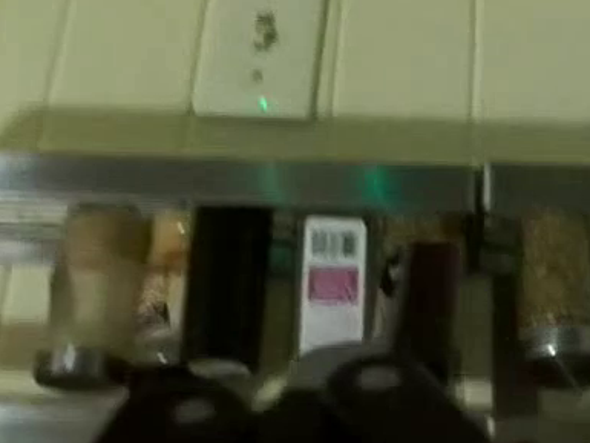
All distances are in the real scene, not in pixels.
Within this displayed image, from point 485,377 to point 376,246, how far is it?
9.6cm

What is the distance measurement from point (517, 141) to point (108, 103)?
0.240 m

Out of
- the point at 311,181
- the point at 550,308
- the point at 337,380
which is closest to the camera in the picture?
the point at 337,380

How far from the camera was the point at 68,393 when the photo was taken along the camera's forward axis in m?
0.591

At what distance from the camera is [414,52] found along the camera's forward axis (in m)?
0.673

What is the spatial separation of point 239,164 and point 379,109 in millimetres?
130

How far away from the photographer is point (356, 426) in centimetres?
11.4

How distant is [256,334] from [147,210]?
81 millimetres

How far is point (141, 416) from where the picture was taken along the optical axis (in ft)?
0.384

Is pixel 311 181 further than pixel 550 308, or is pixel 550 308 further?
pixel 311 181

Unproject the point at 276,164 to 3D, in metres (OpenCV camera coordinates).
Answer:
(-0.008, -0.028, 0.559)

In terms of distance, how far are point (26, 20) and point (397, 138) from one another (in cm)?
23.9

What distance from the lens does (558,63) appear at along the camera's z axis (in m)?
0.660

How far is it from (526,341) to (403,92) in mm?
204

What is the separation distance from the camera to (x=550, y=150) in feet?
2.092

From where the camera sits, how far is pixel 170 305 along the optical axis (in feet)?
1.889

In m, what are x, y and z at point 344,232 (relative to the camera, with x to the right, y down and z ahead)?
(0.025, 0.005, 0.558)

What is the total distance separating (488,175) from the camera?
0.542 m

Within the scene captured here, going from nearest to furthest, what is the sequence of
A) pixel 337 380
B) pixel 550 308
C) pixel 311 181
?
pixel 337 380 < pixel 550 308 < pixel 311 181

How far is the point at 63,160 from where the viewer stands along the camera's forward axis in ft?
1.865

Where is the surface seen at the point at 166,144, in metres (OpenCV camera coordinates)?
(-0.072, -0.045, 0.664)
